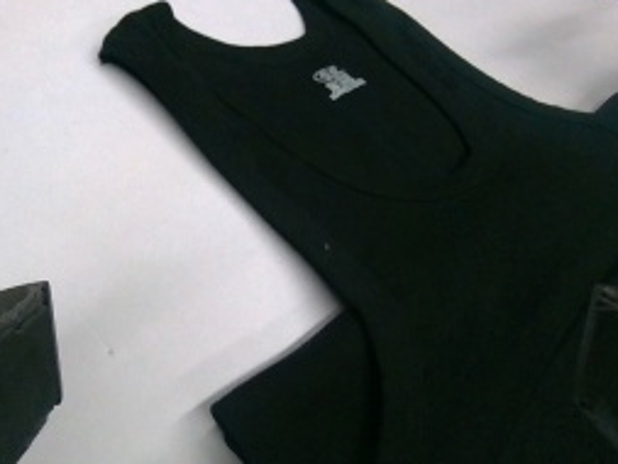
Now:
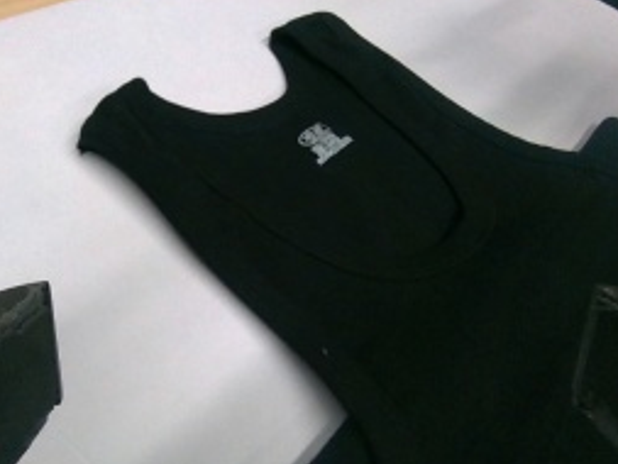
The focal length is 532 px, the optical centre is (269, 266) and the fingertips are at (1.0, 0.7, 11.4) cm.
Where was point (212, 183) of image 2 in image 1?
[227, 100]
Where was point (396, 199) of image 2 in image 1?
[406, 135]
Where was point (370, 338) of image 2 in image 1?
[371, 242]
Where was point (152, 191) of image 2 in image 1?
[169, 100]
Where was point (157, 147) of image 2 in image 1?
[177, 63]
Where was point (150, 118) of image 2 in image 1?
[172, 40]
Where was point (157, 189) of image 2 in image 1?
[174, 98]
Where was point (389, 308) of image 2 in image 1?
[392, 221]
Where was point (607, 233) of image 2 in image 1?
[611, 184]
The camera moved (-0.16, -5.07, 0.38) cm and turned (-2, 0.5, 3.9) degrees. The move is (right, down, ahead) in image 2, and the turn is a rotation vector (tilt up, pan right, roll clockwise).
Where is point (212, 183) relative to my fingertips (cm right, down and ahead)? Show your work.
Same point in image 1: (227, 100)
Lens distortion: small
Corrected for the turn = (227, 100) rotated by (2, -0.5, -3.9) degrees = (210, 83)
Disparity in y = 83 - 183 = -100 px
Pixels from centre = 83 - 266 = -183 px
Depth = (focal length · move down - pixels from centre · move ahead) / disparity = (532 · (-5.07) - (-183) · 0.38) / (-100) = (-2697.24 - (-69.54)) / (-100) = -2627.7 / (-100) = 26.3 cm
Right of the camera = (x - centre x) · depth / focal length = (212 - 269) · 26.3 / 532 = -2.8 cm
Down from the camera = (y - centre y) · depth / focal length = (183 - 266) · 26.3 / 532 = -4.1 cm
From the fingertips = (right, down, depth) - fingertips = (-2.8, -4.1, 26.3) - (1.0, 0.7, 11.4) = (-3.8, -4.8, 14.9) cm
Is that point where the fingertips would close? no
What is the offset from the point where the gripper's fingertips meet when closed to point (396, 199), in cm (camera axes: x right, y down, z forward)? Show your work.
Same point in image 1: (406, 135)
Lens distortion: small
Corrected for the turn = (406, 135) rotated by (2, -0.5, -3.9) degrees = (392, 106)
Disparity in y = 106 - 199 = -93 px
Pixels from centre = 106 - 266 = -160 px
Depth = (focal length · move down - pixels from centre · move ahead) / disparity = (532 · (-5.07) - (-160) · 0.38) / (-93) = (-2697.24 - (-60.8)) / (-93) = -2636.44 / (-93) = 28.3 cm
Right of the camera = (x - centre x) · depth / focal length = (396 - 269) · 28.3 / 532 = 6.8 cm
Down from the camera = (y - centre y) · depth / focal length = (199 - 266) · 28.3 / 532 = -3.6 cm
From the fingertips = (right, down, depth) - fingertips = (6.8, -3.6, 28.3) - (1.0, 0.7, 11.4) = (5.8, -4.3, 16.9) cm
Is that point where the fingertips would close? no
